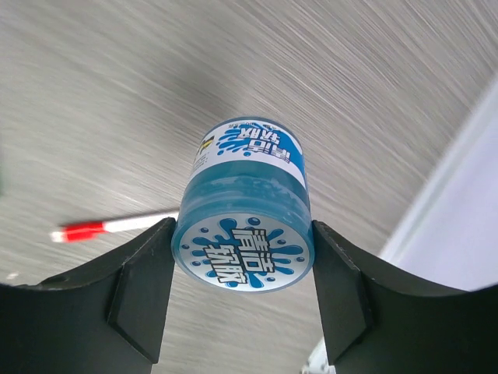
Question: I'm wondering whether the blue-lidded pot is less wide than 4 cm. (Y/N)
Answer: N

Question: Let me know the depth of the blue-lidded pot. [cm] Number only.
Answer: 12.3

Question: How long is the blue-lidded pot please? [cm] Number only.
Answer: 8.8

